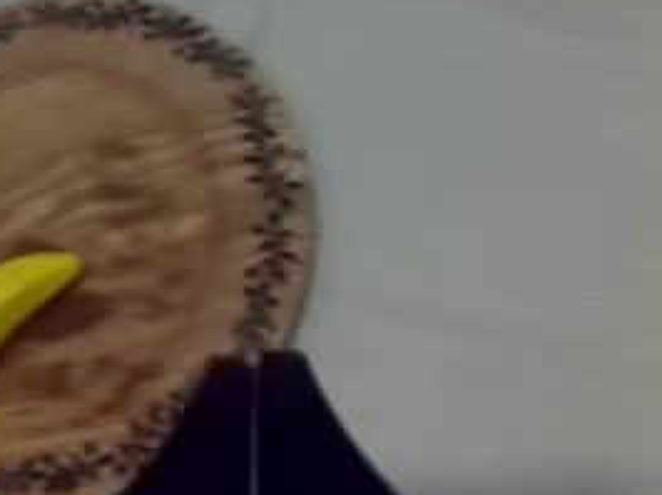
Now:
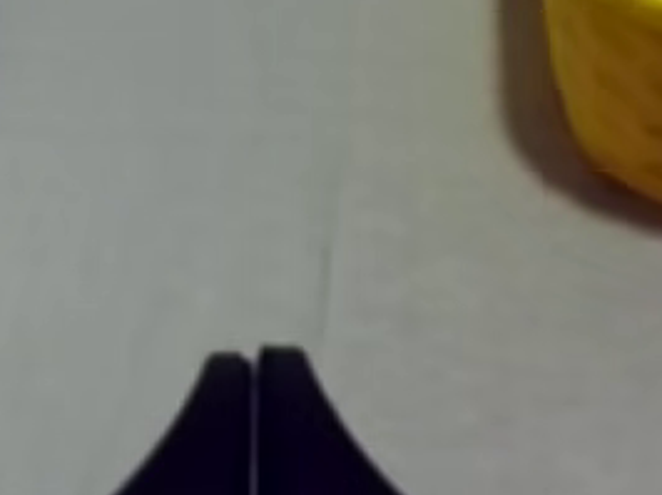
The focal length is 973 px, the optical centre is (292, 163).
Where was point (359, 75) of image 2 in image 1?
[645, 319]
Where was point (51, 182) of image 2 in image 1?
[410, 375]
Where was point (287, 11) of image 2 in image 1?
[601, 245]
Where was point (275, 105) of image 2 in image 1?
[580, 336]
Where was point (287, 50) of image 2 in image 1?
[596, 285]
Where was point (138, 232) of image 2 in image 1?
[471, 429]
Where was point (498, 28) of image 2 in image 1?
out of view
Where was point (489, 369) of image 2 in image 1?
out of view
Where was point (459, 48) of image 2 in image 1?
out of view
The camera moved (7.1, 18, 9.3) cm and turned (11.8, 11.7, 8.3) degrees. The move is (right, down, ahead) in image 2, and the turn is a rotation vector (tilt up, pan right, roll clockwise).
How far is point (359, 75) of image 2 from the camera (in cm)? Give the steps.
In image 1: (645, 319)
Lens distortion: too large to triangulate
Depth ~ 35.4 cm
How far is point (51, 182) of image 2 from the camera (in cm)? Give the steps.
In image 1: (410, 375)
Lens distortion: small
Without the rotation = (410, 375) rotated by (-11.8, -11.7, -8.3) degrees = (258, 589)
Parallax in y = 589 - 182 = 407 px
Pixels from centre = 589 - 163 = 426 px
Depth = (focal length * move down - pixels from centre * move ahead) / parallax = (973 * 18 - 426 * 9.3) / 407 = (17514 - 3961.8) / 407 = 13552.2 / 407 = 33.3 cm
